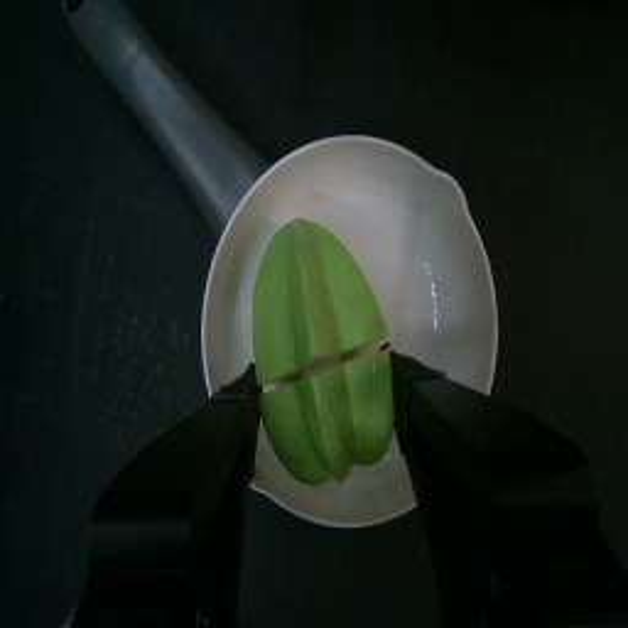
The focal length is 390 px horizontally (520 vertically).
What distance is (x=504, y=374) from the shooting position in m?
0.186

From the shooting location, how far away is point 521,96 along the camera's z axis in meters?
0.178

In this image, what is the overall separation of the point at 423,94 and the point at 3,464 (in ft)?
0.785

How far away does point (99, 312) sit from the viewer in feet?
0.586

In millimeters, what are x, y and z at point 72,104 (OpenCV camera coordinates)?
(-110, -73, 173)

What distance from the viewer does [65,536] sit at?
0.610 feet

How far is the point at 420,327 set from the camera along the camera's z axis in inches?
6.82

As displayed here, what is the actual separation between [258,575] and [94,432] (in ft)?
0.309

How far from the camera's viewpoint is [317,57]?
17.5 cm

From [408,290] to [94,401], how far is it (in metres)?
0.152

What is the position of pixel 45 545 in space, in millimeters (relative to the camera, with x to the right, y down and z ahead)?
(-132, 84, 186)

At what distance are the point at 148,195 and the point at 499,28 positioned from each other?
17.2 cm

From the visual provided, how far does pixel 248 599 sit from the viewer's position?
18.6cm

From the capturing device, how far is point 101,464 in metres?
0.184

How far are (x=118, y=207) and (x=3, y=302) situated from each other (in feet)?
0.214

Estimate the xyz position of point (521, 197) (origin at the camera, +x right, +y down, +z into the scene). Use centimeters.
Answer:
(9.8, -4.2, 18.1)

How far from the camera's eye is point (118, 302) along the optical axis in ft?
0.585

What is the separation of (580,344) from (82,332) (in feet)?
0.783
